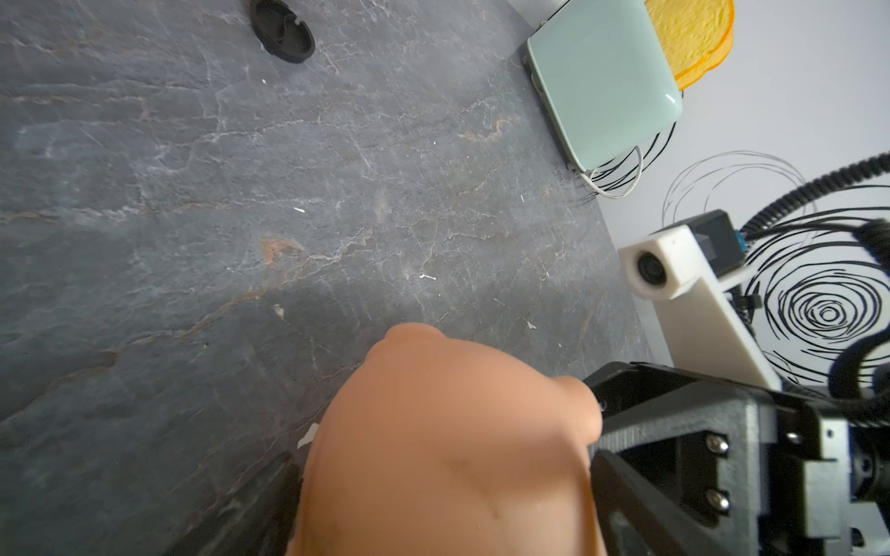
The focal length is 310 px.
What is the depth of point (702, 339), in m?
0.158
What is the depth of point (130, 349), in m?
0.107
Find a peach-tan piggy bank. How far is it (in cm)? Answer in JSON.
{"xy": [502, 481], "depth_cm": 7.9}
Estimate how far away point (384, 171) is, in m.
0.219
